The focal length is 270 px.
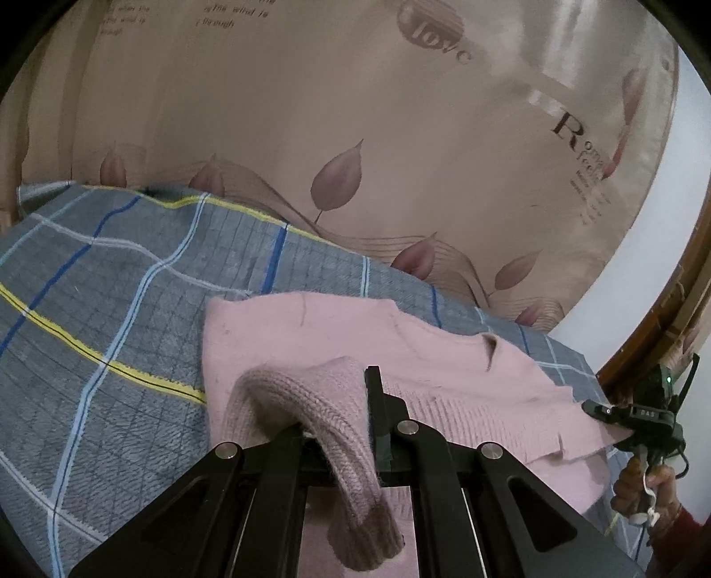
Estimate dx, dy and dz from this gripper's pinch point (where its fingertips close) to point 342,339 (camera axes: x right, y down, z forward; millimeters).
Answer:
(-13, 0, 104)

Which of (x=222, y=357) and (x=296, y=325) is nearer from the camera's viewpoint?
(x=222, y=357)

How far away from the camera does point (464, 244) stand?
13.65 inches

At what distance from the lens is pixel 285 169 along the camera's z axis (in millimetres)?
281

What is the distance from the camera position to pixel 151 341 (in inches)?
5.80

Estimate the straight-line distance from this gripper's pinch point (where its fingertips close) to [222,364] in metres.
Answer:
0.083

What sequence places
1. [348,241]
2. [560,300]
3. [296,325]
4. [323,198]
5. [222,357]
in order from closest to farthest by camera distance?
1. [222,357]
2. [296,325]
3. [323,198]
4. [348,241]
5. [560,300]

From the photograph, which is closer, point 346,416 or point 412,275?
point 346,416

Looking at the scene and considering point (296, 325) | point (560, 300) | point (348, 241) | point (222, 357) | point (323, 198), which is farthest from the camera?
point (560, 300)

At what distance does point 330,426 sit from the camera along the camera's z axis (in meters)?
0.077

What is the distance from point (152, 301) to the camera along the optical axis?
168mm

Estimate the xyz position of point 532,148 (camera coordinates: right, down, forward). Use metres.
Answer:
(0.212, -0.184, 0.244)

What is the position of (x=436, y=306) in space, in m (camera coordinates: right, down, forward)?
(0.105, 0.009, 0.358)

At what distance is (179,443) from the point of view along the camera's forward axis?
113 mm

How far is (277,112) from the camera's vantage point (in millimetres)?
233

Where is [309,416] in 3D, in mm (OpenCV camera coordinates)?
(-15, 37, 81)

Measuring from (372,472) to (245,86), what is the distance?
328 millimetres

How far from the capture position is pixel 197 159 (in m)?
0.253

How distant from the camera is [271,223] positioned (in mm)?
295

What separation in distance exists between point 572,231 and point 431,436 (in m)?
0.421

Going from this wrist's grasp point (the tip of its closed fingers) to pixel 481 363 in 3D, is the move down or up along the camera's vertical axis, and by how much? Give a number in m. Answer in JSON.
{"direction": "down", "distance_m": 0.043}

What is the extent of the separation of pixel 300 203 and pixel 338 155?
75mm

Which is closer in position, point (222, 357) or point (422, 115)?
point (222, 357)

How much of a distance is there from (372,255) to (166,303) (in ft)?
0.857

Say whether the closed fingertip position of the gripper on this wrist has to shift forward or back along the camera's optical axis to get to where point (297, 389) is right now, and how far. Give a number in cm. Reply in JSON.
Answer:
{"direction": "back", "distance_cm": 4.6}

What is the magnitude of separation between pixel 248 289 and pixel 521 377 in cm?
35.4

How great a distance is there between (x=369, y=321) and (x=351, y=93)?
9.50 inches
